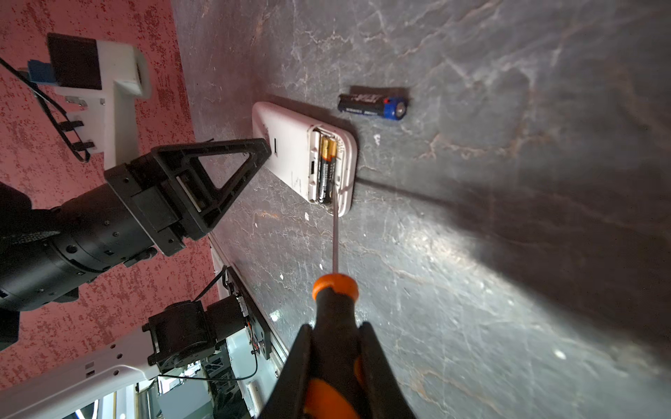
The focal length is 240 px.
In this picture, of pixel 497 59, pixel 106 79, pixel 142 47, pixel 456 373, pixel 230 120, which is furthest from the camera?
pixel 142 47

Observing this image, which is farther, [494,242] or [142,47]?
[142,47]

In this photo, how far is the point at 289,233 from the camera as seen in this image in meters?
0.248

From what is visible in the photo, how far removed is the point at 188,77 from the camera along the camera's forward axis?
463 millimetres

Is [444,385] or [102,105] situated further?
[102,105]

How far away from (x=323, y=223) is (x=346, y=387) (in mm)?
134

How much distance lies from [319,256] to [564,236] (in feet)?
0.527

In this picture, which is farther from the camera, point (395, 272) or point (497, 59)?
point (395, 272)

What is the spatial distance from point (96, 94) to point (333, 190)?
17.2cm

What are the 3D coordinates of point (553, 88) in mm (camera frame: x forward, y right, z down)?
(73, 69, -34)

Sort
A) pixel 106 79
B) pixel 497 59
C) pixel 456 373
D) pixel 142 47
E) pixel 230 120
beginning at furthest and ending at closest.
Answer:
pixel 142 47, pixel 230 120, pixel 106 79, pixel 456 373, pixel 497 59

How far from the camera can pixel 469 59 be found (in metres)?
0.089

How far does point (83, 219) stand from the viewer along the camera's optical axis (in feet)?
0.545

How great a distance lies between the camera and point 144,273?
2.001 ft

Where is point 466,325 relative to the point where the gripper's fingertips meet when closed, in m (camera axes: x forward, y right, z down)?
(0.019, 0.066, 0.004)

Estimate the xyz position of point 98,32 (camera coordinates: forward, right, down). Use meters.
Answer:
(0.446, -0.442, -0.303)

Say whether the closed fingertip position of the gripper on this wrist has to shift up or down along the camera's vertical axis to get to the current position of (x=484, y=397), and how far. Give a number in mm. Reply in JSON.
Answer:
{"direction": "down", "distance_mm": 37}

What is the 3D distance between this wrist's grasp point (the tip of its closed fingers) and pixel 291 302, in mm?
207

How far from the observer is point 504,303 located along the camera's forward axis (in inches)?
3.85

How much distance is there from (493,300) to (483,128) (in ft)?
0.222

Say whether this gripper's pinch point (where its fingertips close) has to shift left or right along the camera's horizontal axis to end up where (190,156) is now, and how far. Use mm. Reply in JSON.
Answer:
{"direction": "left", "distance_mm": 100}

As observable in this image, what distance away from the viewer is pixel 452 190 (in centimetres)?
10.5

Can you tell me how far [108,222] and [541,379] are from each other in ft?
0.856

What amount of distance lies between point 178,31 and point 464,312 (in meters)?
0.605

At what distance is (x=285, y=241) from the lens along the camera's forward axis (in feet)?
0.855

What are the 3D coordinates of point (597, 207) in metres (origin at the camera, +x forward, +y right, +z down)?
(0.071, 0.081, 0.001)

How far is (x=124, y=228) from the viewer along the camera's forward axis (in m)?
0.172
